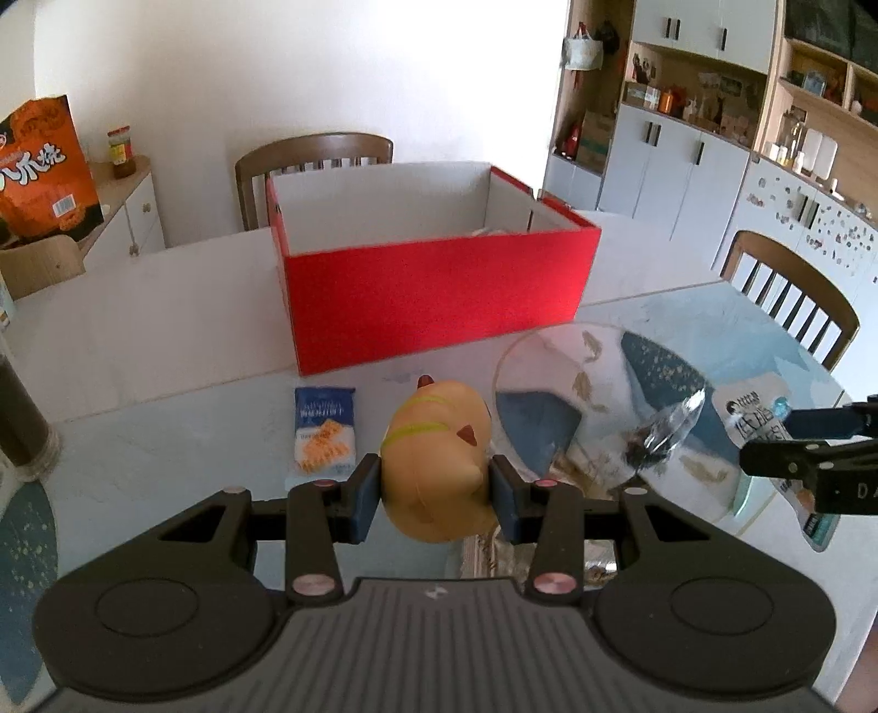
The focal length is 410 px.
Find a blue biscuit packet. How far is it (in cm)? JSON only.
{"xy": [324, 409], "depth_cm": 27.8}
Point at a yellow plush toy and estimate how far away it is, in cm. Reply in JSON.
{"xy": [434, 449], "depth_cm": 13.2}
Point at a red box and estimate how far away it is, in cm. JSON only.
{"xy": [400, 258], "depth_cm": 28.0}
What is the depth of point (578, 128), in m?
2.49
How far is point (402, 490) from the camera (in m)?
0.13
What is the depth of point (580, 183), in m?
2.65
